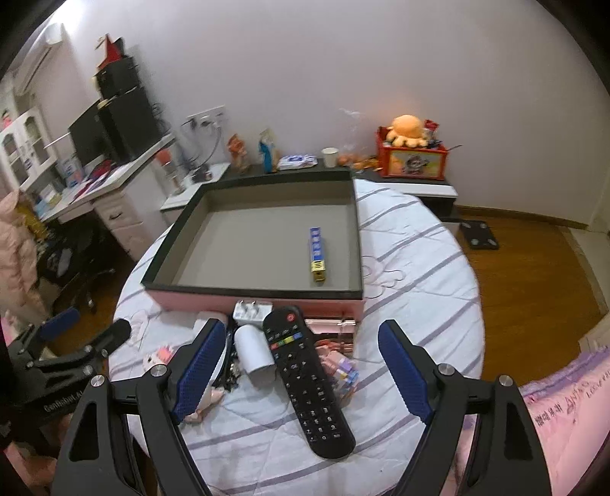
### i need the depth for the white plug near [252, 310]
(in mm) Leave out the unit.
232

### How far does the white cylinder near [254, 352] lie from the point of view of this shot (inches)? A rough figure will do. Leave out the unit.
8

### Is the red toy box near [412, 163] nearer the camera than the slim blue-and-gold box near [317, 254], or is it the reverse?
slim blue-and-gold box

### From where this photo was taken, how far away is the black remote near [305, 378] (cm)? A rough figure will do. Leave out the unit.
18

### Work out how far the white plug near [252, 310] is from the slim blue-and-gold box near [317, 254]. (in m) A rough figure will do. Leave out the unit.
0.11

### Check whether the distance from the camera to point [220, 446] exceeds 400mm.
Nope.

